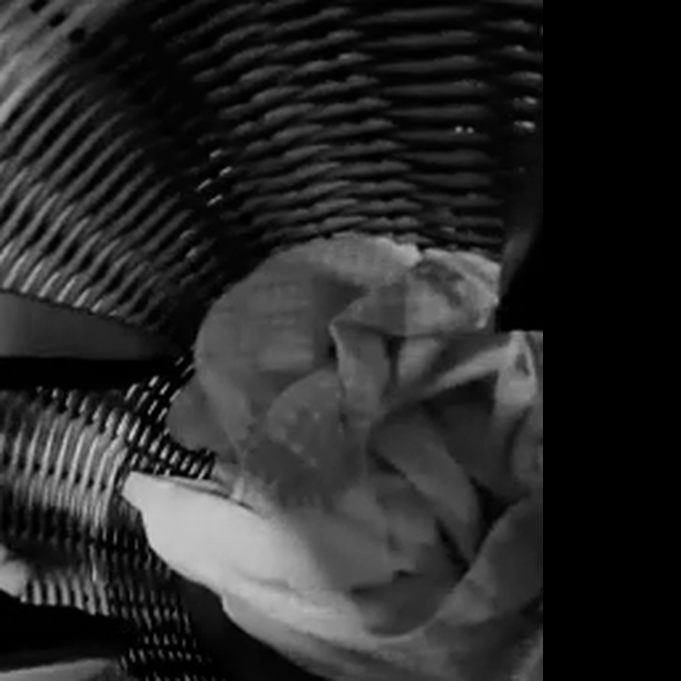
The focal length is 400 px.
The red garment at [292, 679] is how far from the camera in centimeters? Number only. 18.0
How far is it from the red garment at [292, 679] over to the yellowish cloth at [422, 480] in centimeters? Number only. 15.8
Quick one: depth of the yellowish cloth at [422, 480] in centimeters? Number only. 14.9
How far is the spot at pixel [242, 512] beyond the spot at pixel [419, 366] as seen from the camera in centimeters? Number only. 2.4
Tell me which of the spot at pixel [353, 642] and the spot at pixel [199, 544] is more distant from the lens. spot at pixel [199, 544]
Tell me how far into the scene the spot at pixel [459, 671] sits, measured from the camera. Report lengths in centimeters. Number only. 12.4
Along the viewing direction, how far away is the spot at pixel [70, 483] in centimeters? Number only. 22.4
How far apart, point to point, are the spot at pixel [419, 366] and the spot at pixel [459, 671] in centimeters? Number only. 14.1
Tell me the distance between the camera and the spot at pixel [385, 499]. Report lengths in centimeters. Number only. 15.0
